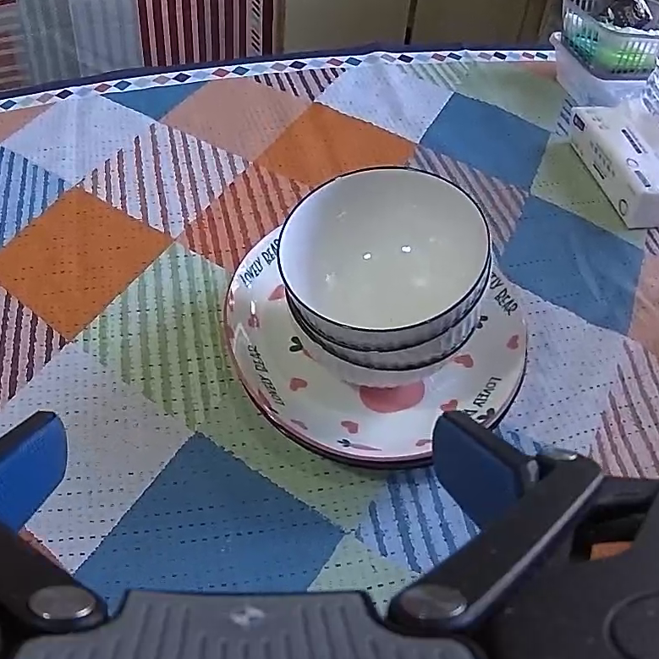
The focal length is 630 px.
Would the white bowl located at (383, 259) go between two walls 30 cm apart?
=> yep
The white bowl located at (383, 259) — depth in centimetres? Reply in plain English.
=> The white bowl located at (383, 259) sits about 33.3 cm away.
